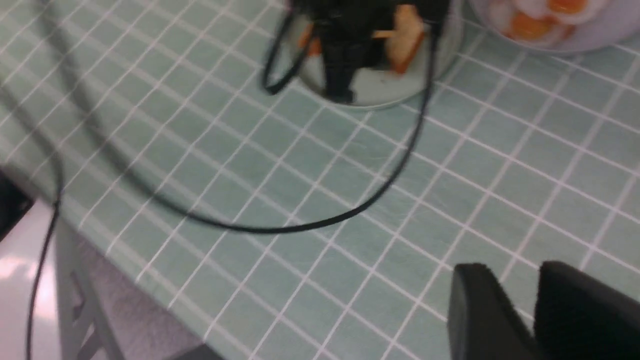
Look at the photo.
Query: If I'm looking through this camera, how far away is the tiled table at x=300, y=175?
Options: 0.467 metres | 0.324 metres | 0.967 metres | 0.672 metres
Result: 0.467 metres
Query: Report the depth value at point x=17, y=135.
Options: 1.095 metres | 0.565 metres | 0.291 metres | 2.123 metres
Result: 0.565 metres
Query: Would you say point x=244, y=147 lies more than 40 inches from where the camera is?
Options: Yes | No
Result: No
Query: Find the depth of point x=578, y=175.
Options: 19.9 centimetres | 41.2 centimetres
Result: 41.2 centimetres
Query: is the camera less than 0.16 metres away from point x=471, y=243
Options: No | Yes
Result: No
